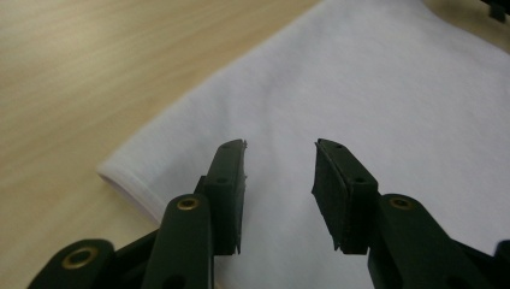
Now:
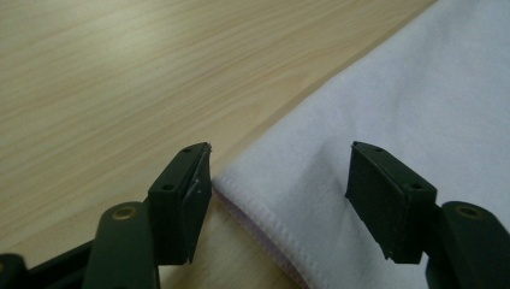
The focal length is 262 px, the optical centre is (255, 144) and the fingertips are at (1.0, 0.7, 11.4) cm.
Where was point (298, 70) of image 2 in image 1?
[189, 68]
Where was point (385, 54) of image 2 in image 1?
[259, 51]
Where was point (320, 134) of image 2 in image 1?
[194, 119]
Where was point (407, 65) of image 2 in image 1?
[279, 59]
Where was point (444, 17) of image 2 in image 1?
[318, 18]
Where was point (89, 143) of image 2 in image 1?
out of view
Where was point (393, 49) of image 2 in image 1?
[267, 47]
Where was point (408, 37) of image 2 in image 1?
[281, 37]
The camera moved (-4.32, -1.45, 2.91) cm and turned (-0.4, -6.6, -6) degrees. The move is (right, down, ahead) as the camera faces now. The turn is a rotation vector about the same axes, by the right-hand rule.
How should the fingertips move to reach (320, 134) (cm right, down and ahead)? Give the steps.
In image 1: (194, 119)
Lens distortion: small
Corrected for the turn = (194, 119) rotated by (0.4, 6.6, 6) degrees = (228, 113)
Disparity in x = 228 − 320 = -92 px
Pixels from centre = 228 − 255 = -27 px
Depth = (focal length × move right − pixels from centre × move ahead) / disparity = (262 × (-4.32) − (-27) × 2.91) / (-92) = (-1131.84 − (-78.57)) / (-92) = -1053.27 / (-92) = 11.4 cm
Right of the camera = (x − centre x) × depth / focal length = (320 − 255) × 11.4 / 262 = 2.8 cm
Down from the camera = (y − centre y) × depth / focal length = (134 − 144) × 11.4 / 262 = -0.4 cm
From the fingertips = (right, down, depth) − fingertips = (2.8, -0.4, 11.4) − (1.0, 0.7, 11.4) = (1.8, -1.1, 0.0) cm
Would the fingertips close on that exact spot? maybe
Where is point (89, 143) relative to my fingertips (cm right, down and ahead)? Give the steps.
In image 1: out of view, so can't triangulate
Estimated depth ≈ 12.2 cm
Right of the camera = (x − centre x) × depth / focal length = (89 − 255) × 12.2 / 262 = -7.7 cm
Down from the camera = (y − centre y) × depth / focal length = (143 − 144) × 12.2 / 262 = 0.0 cm
From the fingertips = (right, down, depth) − fingertips = (-7.7, 0.0, 12.2) − (1.0, 0.7, 11.4) = (-8.7, -0.7, 0.8) cm
Would the fingertips close on that exact spot? no
